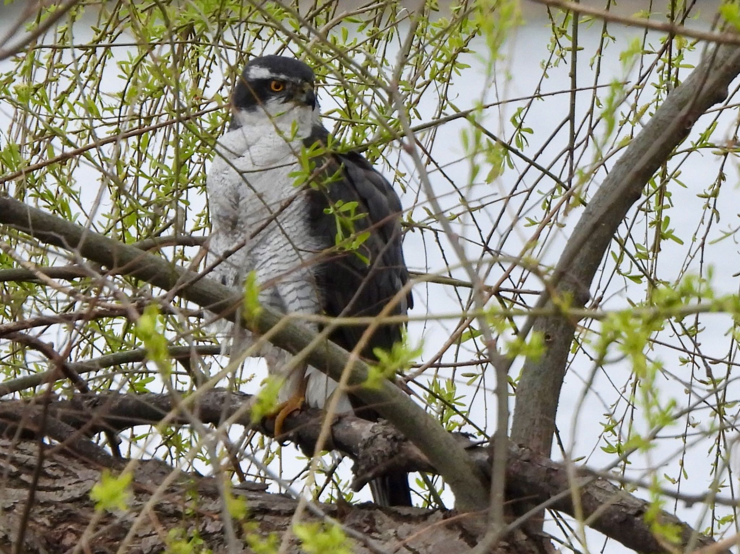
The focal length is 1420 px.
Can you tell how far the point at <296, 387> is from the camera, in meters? 1.53m
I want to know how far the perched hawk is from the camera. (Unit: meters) 1.47m
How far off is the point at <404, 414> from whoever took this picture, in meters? 1.09m
